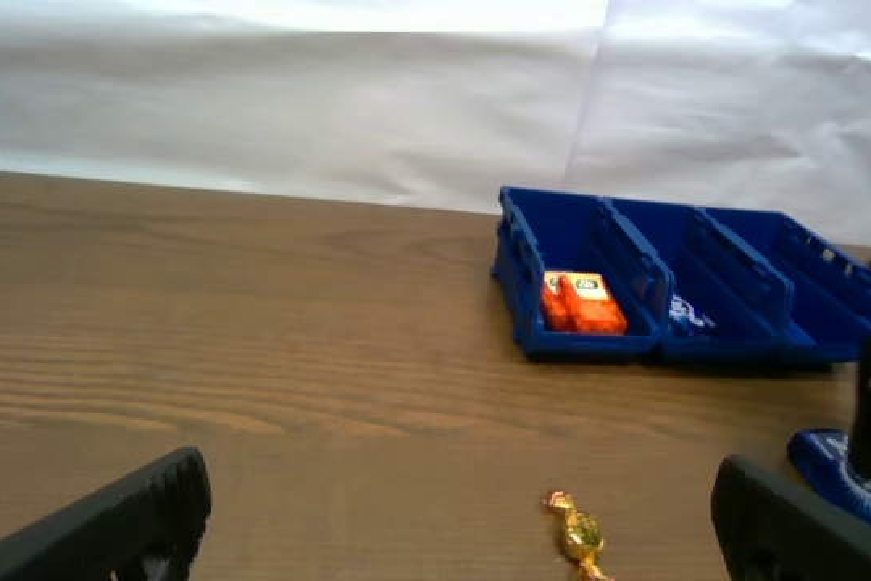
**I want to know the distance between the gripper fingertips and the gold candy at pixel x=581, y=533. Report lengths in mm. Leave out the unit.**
202

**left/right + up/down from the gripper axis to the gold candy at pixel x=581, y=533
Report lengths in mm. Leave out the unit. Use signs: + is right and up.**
(60, -155)

